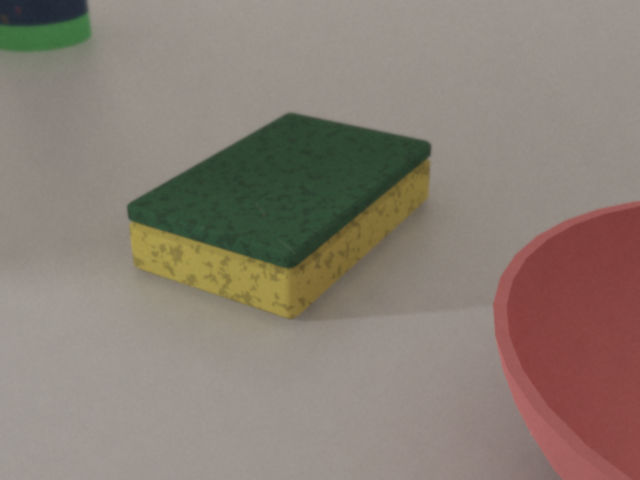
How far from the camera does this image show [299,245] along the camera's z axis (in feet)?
0.86

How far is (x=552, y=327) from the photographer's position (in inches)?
8.88

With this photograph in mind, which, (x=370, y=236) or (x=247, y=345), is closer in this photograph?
(x=247, y=345)

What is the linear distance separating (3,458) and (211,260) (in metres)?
0.09

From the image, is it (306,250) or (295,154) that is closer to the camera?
(306,250)

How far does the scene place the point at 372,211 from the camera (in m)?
0.30

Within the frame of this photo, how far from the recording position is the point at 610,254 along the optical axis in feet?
0.80

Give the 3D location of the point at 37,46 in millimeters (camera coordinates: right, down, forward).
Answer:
(-165, -113, 519)

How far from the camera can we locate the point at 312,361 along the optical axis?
0.829ft

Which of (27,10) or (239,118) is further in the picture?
(27,10)

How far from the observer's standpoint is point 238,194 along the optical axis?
0.959ft

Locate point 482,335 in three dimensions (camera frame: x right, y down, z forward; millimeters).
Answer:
(48, 28, 264)

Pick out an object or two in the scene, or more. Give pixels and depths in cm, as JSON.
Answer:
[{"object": "sponge", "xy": [280, 211], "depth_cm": 28.1}]

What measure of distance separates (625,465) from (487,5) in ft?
1.51

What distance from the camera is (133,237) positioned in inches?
11.41

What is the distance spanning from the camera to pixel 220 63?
0.50 m

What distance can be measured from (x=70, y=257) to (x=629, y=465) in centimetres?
19.2

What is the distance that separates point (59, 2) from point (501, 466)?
406 mm
